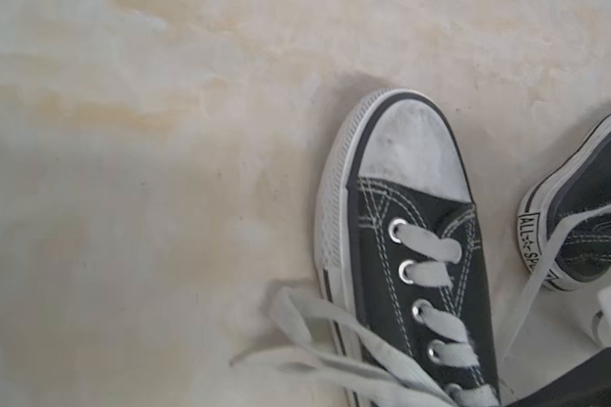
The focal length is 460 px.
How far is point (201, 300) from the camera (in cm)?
17.5
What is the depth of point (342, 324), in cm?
17.9
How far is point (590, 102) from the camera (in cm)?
37.9
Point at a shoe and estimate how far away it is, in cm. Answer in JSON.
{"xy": [399, 254], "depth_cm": 18.5}
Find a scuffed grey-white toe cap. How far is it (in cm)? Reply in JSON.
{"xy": [409, 155], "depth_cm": 20.6}
